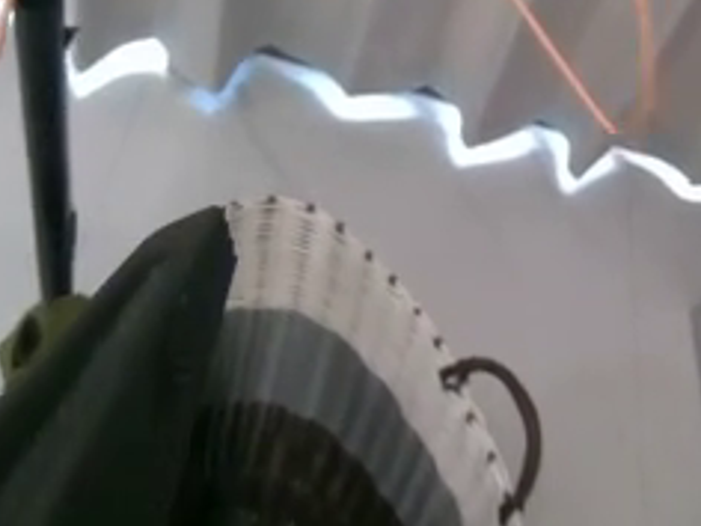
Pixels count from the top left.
Camera distance of pixel 57,4?
=> 2.0 feet
From the camera's point of view, is pixel 651,46 more than 2.6 feet away?
=> Yep
Where along the depth axis is pixel 274,265, counting from the camera?
=> 3.3 feet
please estimate depth for pixel 360,334
=> 3.2 feet
Distance of pixel 568,203 from the lens?
=> 5.3 feet
How far is pixel 625,307 from me, looking through this camera?
=> 5.0 feet
What's the distance from my viewpoint to pixel 536,372?
=> 4.7 feet
